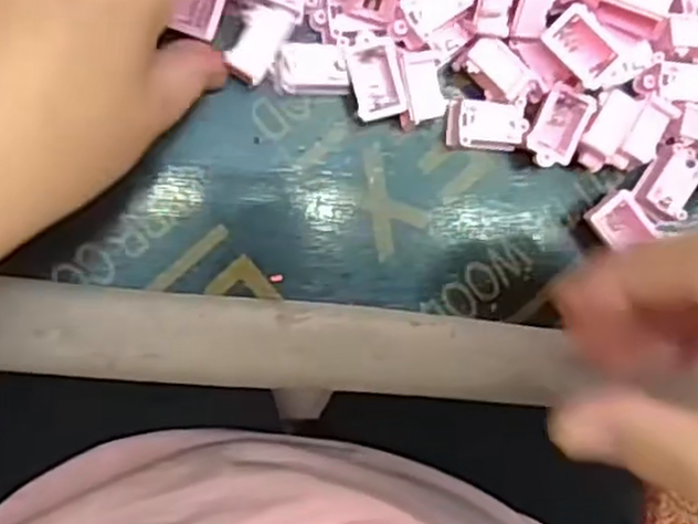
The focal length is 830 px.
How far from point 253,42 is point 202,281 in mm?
88

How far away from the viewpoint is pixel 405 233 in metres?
0.316

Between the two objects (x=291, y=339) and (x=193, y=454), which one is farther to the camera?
(x=193, y=454)

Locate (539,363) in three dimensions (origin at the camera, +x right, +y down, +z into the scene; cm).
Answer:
(7.0, 3.7, 30.8)

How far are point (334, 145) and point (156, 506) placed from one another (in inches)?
6.79

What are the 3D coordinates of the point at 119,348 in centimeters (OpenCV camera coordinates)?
(-8.1, 3.1, 28.9)

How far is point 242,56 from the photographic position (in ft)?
0.945

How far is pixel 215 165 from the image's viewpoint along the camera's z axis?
0.302 meters

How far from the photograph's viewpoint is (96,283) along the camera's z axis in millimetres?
295

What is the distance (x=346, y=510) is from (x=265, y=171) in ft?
0.487

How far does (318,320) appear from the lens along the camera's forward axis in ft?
0.989

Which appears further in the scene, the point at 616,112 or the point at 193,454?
the point at 193,454

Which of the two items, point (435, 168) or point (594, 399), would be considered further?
point (435, 168)

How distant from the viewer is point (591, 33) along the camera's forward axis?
29.9 centimetres

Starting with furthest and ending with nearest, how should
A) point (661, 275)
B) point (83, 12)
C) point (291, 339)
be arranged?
1. point (291, 339)
2. point (661, 275)
3. point (83, 12)

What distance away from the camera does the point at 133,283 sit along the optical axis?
298mm

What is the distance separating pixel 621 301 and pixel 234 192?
14.1 cm

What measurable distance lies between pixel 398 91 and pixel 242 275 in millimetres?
88

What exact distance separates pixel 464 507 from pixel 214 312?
0.180 m

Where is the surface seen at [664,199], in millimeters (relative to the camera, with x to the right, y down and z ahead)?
(120, -24, 319)

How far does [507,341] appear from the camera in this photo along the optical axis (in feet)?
1.015

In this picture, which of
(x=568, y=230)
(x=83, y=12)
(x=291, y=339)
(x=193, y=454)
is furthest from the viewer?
(x=193, y=454)

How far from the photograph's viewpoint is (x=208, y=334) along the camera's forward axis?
29.1cm
